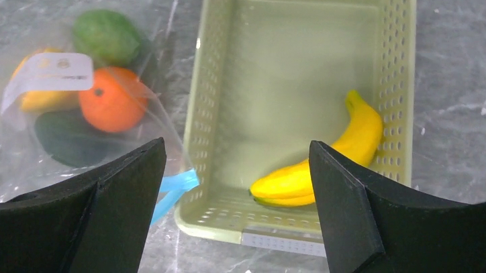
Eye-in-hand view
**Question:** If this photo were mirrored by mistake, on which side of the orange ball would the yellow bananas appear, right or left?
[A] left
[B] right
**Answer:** A

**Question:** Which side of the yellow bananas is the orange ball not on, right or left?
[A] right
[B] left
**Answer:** A

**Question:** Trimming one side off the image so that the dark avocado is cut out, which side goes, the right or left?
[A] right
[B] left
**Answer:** B

